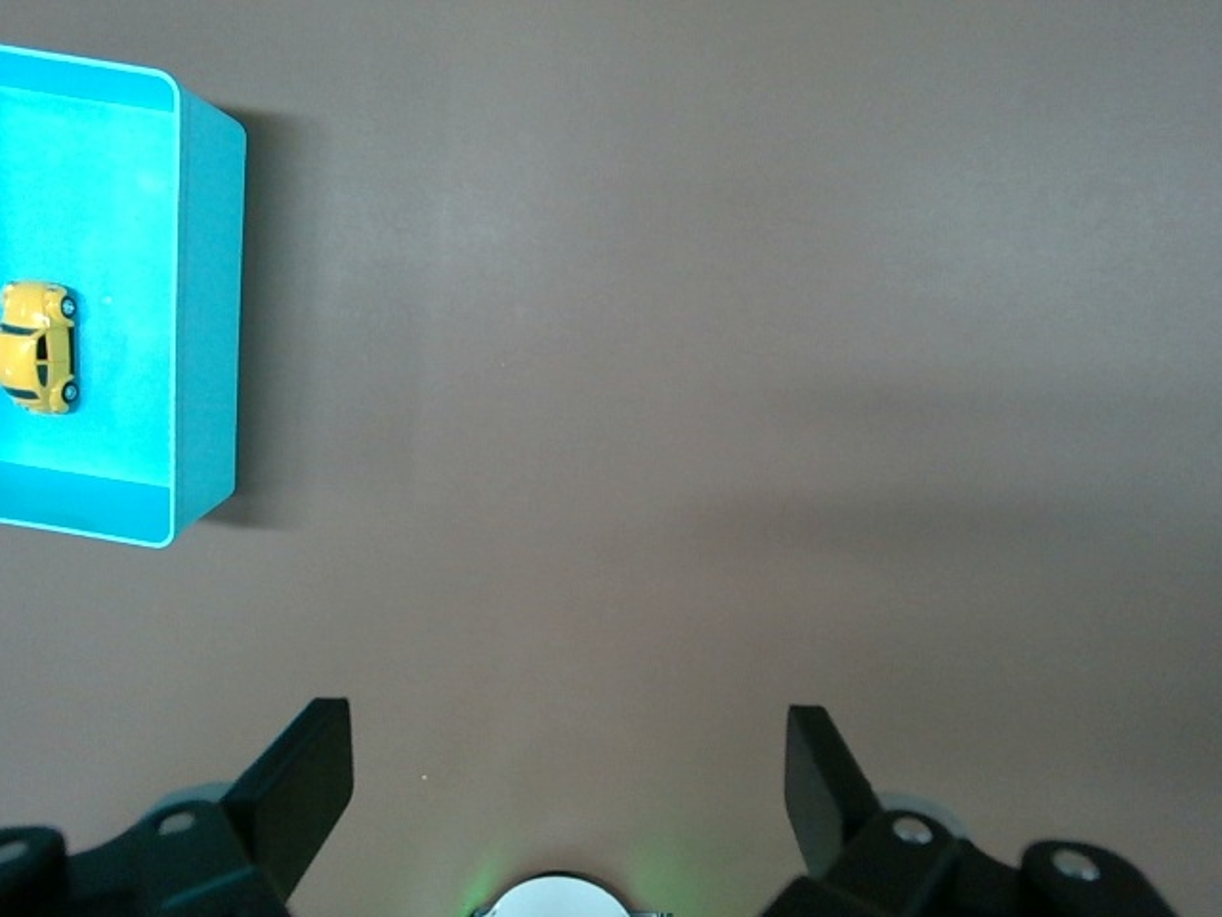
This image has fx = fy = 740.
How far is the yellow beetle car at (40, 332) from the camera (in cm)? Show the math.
Real size ≈ 10.2 cm
Opposite edges: (40, 281), (40, 411)
Size in pixels = 411 - 281 = 130 px
Depth = focal length · real size / size in pixels = 740 · 10.2 / 130 = 58.1 cm
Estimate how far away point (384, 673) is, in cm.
66.0
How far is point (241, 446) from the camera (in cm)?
61.7
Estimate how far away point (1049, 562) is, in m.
0.615
